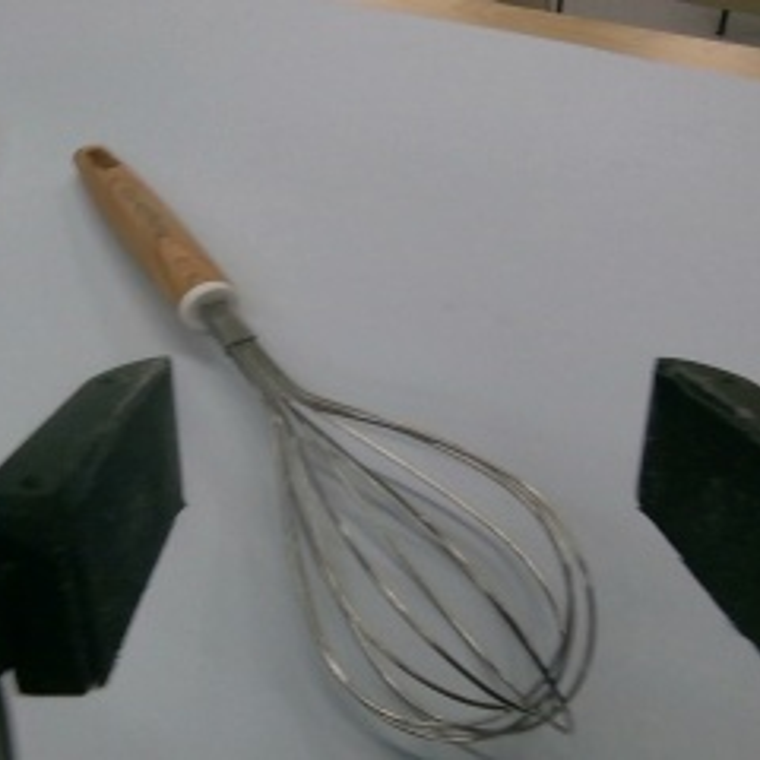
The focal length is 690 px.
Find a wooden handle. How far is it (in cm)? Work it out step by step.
Position in the image: (156, 239)
Edge pixels: (126, 250), (169, 213)
Apparent size = √((169 − 126)² + (250 − 213)²) = 57 px
True size ≈ 2.0 cm
Distance from the camera = focal length × true size ÷ apparent size = 690 × 2.0 ÷ 57 = 24.2 cm
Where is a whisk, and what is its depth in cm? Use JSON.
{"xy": [451, 609], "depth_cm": 17.0}
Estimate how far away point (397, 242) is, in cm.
26.3
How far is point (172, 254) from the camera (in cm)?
22.3
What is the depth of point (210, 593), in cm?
17.2
